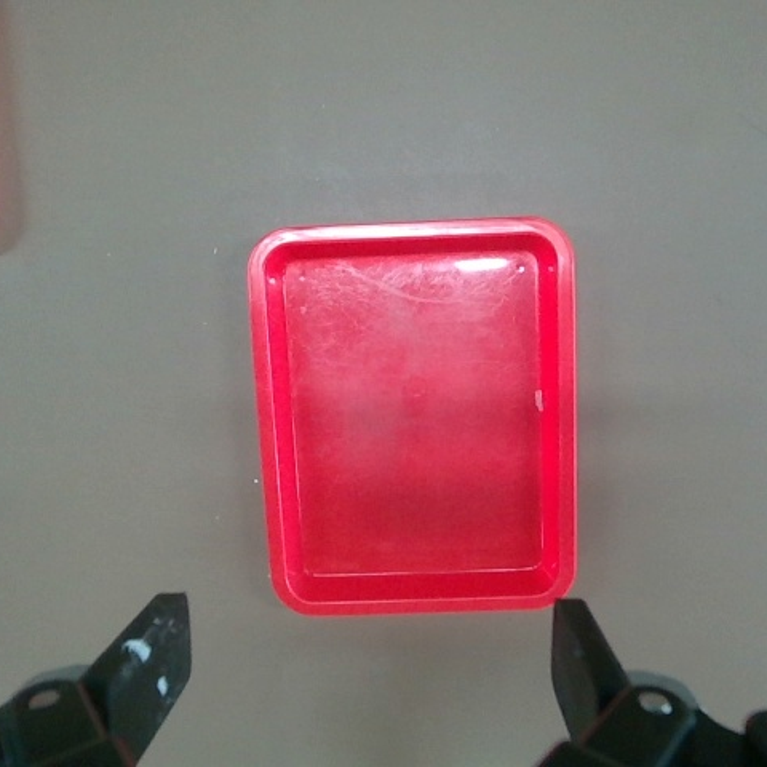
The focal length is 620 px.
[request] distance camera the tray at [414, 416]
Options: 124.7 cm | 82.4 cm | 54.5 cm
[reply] 54.5 cm
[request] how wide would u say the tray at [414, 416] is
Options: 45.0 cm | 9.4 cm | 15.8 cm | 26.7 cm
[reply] 26.7 cm
